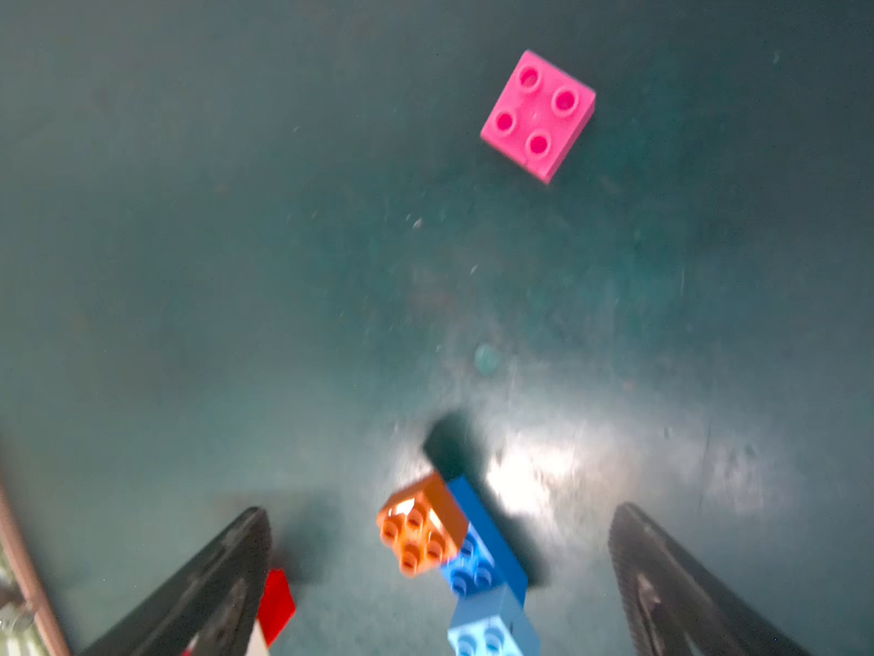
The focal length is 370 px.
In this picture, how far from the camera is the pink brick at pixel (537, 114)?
Roughly 14.6 cm.
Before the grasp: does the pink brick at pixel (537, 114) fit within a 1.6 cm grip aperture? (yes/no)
no
